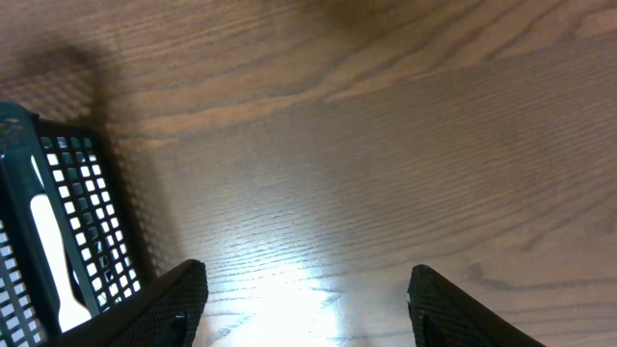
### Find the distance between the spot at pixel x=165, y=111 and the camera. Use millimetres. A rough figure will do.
285 millimeters.

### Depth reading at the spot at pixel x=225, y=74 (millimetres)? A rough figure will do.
280 millimeters.

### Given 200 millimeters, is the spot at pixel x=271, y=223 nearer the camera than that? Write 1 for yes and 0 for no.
0

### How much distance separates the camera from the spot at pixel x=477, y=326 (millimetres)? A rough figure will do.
61 millimeters.

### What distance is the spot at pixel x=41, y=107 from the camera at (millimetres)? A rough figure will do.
288 millimeters.

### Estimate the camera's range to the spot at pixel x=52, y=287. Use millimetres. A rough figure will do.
298 millimeters.

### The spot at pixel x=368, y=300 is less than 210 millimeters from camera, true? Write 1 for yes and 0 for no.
0

